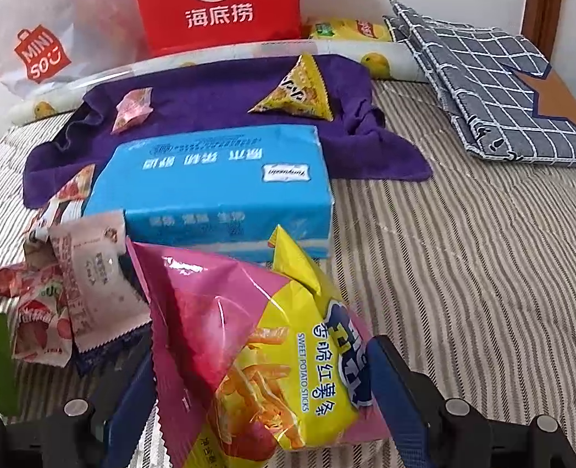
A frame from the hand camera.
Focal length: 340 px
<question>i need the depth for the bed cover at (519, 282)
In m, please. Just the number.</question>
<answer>0.206</answer>
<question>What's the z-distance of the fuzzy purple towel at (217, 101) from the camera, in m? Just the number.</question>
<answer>0.376</answer>
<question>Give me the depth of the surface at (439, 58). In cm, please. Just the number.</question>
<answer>32.8</answer>
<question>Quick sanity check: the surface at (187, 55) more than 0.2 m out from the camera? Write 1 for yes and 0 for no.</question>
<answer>1</answer>
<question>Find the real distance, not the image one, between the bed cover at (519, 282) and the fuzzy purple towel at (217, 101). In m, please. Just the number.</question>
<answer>0.362</answer>
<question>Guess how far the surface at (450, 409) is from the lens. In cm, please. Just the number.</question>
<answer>6.7</answer>
